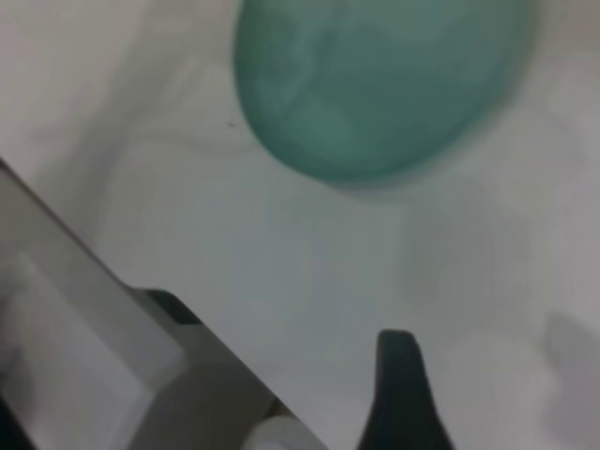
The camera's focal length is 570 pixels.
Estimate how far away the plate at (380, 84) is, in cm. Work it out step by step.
Physical size ≈ 18.8 cm
Opposite edges: (237, 92), (510, 92)
Size in pixels = 510 - 237 = 273 px
Depth = focal length * physical size / size in pixels = 570 * 18.8 / 273 = 39.3 cm
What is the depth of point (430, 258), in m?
0.335
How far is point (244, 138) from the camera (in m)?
0.422
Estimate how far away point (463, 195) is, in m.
0.330
